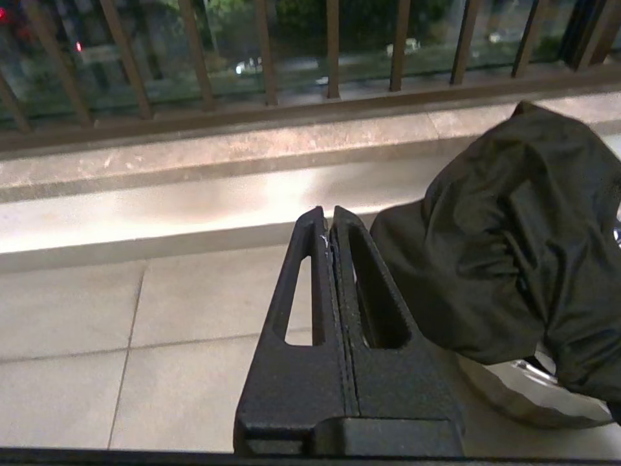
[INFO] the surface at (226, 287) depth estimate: 95.3cm
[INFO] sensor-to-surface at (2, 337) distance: 88.6cm
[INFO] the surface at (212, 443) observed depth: 74.4cm
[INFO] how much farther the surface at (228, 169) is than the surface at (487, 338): 36.7cm
